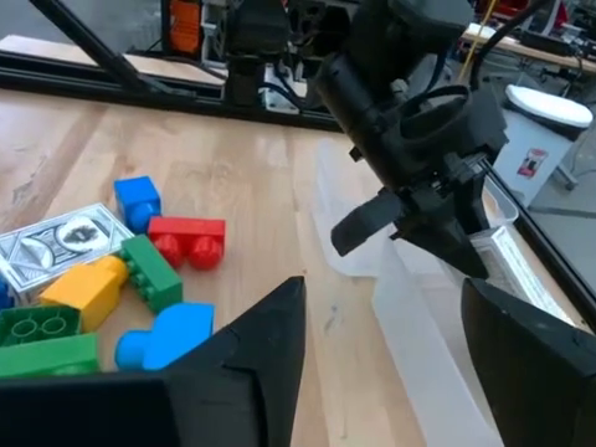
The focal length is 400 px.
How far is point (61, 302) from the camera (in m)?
0.270
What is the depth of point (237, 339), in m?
0.069
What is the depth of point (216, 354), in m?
0.064
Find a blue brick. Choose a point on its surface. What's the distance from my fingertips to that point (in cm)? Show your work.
Where the fingertips would meet: pixel (389, 293), depth ≈ 10.9 cm
Blue brick: pixel (137, 193), depth ≈ 37.1 cm
Forward = object depth - fingertip depth = 37.1 - 10.9 = 26.2 cm
Right of the fingertips ≈ -20.8 cm
Down from the fingertips ≈ -4.8 cm
Straight-line distance = sqrt(forward^2 + right^2 + down^2) = sqrt(26.2^2 + (-20.8)^2 + (-4.8)^2) = 33.8 cm
